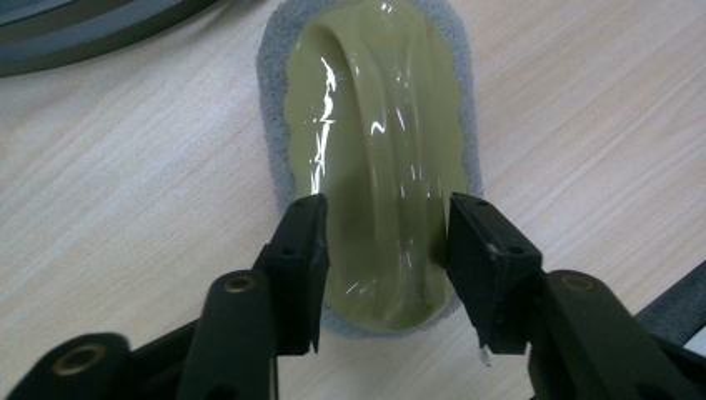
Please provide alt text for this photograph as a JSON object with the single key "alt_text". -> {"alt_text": "A black two-fingered gripper positioned over an olive-green plastic handle with a grey scrubbing pad on a light wood-grain surface."}
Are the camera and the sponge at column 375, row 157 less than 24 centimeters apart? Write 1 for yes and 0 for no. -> 1
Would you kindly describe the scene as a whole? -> The photograph looks down on a light wood-grain surface, where a glossy olive-green plastic handle attached to a grey scrubbing pad lies between the two black fingers of a gripper. Part of a dark, curved object is visible in the upper left corner, and a dark strip is partly visible at the lower right.
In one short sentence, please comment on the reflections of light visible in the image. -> Bright white highlights appear on the glossy plastic near the centre of the image.
